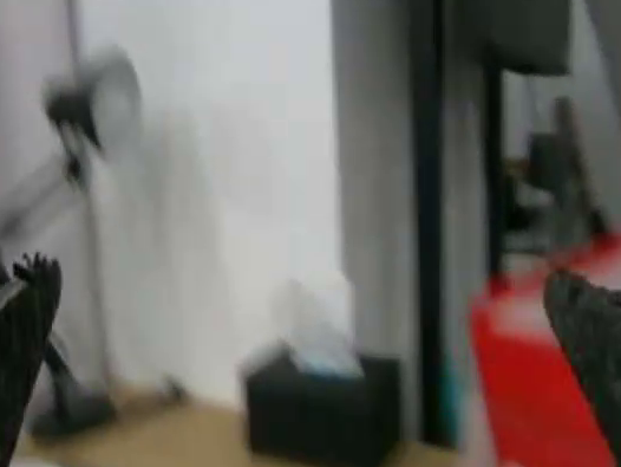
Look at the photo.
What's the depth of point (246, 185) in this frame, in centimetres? 94.7 cm
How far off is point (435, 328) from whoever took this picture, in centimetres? 91.3 cm
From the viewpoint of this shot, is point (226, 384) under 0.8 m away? No
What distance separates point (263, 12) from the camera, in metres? 0.890 m
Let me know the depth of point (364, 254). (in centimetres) 91.8 cm
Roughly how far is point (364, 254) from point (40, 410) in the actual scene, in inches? 23.3 in
